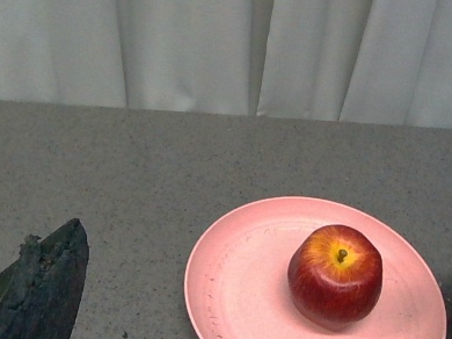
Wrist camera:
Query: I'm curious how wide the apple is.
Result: It measures about 81 millimetres.
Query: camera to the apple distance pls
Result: Around 365 millimetres.
